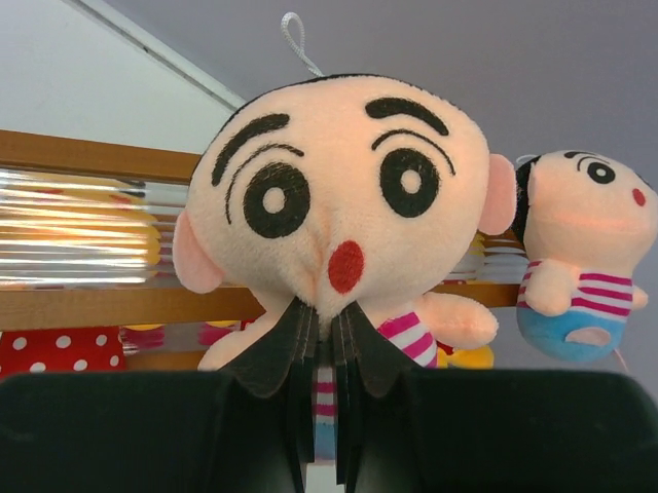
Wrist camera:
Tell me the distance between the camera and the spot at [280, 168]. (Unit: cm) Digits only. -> 12.2
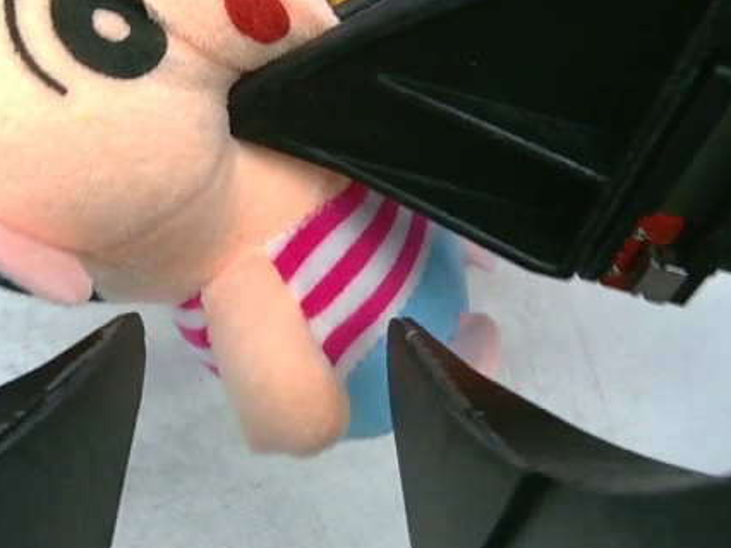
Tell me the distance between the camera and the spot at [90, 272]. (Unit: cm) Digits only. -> 13.3
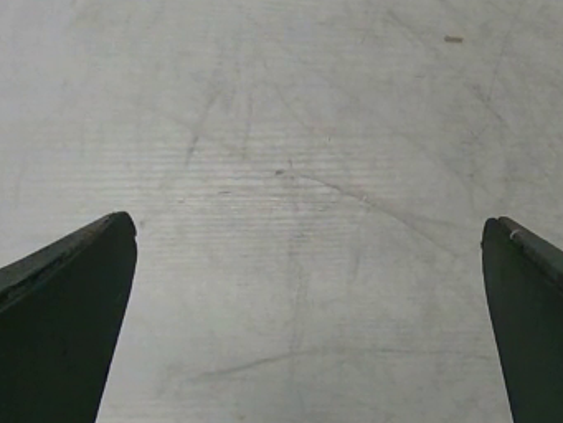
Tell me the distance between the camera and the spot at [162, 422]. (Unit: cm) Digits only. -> 33.4
